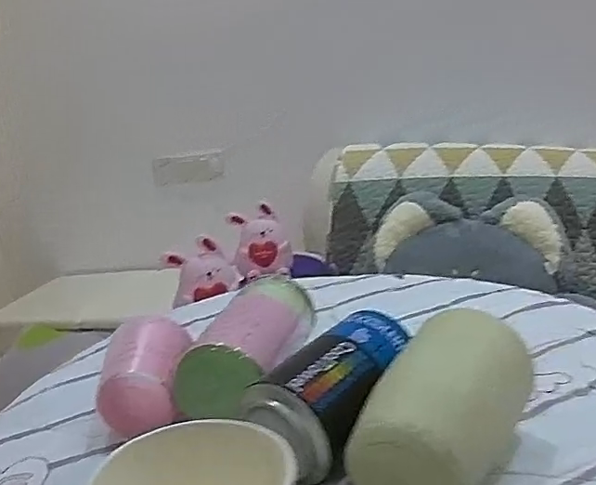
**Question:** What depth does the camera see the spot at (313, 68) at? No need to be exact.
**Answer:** roughly 5 ft

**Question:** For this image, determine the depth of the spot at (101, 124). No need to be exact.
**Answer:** roughly 6 ft

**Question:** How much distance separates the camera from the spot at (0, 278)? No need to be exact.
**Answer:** roughly 7 ft

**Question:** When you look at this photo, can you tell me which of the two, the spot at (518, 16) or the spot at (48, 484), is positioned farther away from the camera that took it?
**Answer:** the spot at (518, 16)

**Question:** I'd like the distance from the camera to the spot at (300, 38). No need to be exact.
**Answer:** roughly 5 ft

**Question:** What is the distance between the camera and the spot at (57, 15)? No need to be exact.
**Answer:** roughly 5 ft

